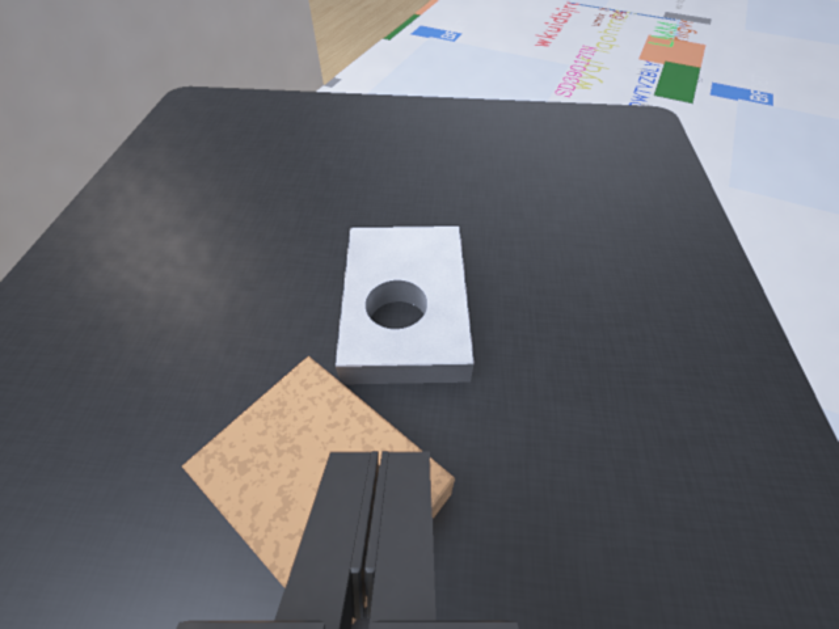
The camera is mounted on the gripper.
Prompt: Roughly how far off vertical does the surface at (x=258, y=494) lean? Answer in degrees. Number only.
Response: 90

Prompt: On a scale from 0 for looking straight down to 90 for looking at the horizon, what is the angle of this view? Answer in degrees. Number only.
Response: 36

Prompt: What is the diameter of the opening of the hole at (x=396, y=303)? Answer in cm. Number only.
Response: 3

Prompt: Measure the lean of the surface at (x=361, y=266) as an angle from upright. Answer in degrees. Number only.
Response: 90

